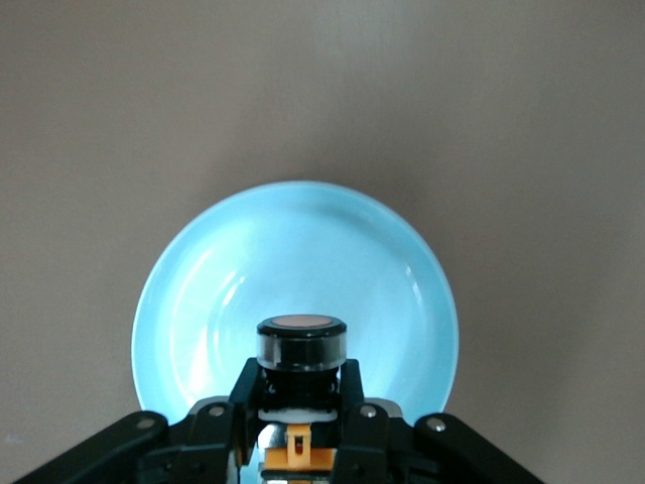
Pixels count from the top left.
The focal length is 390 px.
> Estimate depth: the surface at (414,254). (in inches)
Its depth is about 9.2 in.
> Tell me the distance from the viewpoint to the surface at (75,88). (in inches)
I'd say 8.9 in.
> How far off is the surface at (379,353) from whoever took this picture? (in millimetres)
That's 239 mm.
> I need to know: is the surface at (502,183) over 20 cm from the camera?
yep
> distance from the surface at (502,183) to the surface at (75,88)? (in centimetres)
About 27.1 cm, straight-line.
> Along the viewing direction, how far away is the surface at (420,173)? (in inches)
The camera is 9.9 in from the surface at (420,173).
